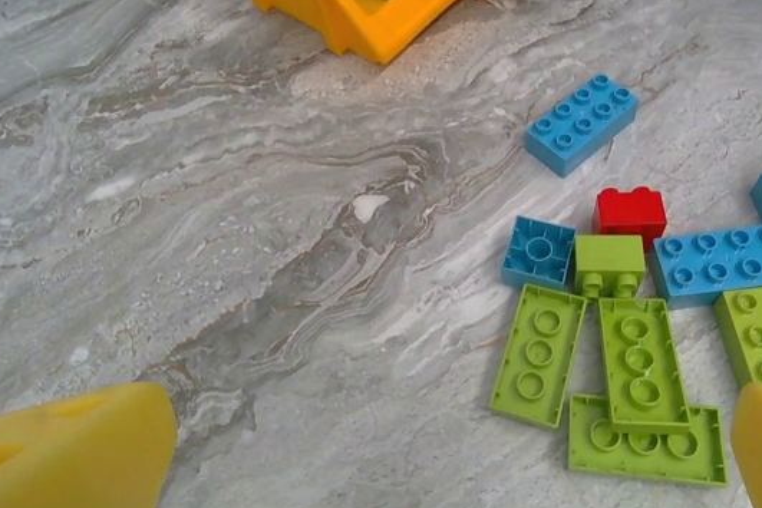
To place a caption next to the studded blue brick at pixel (x=600, y=109) inside the gap between the studded blue brick at pixel (x=600, y=109) and the gripper, should it sit to the left or right of the studded blue brick at pixel (x=600, y=109)?
[A] right
[B] left
Answer: B
Which side edge of the image is the light blue brick at pixel (x=692, y=267) not nearer to than the lime green brick at pixel (x=530, y=391), right or left?
[A] left
[B] right
Answer: A
Looking through the wrist camera, on which side of the gripper would you find the light blue brick at pixel (x=692, y=267): right or left?
[A] left
[B] right
Answer: B
Which side of the image, right or left, is nearer to the studded blue brick at pixel (x=600, y=109)?
[A] right
[B] left
Answer: A
